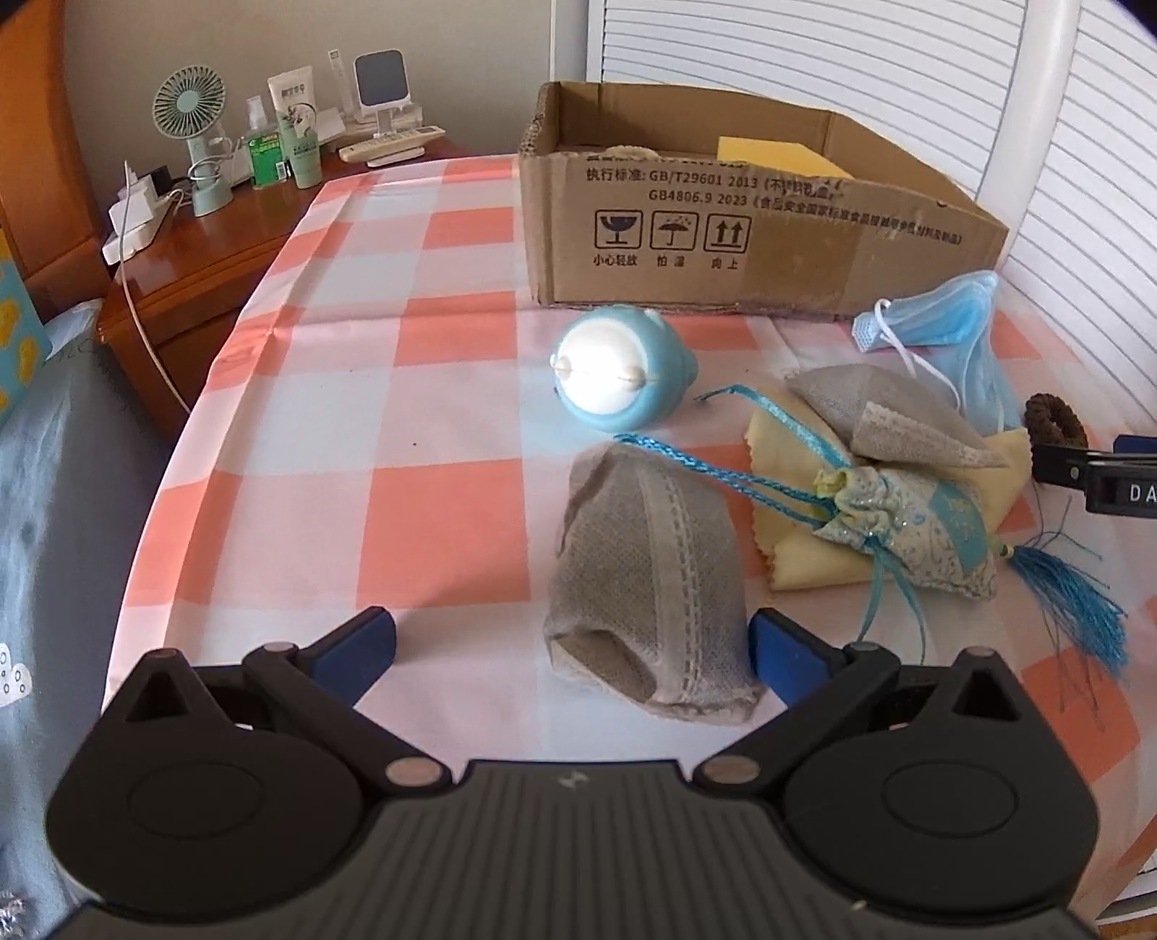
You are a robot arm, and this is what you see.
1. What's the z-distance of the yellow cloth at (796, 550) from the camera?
6 inches.
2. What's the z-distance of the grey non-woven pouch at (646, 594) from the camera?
5 inches.
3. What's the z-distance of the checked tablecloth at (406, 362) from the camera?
9 inches.
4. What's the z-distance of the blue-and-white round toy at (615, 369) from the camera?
7 inches.
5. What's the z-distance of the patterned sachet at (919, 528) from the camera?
6 inches.
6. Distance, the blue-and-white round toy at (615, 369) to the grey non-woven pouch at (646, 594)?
3 inches.
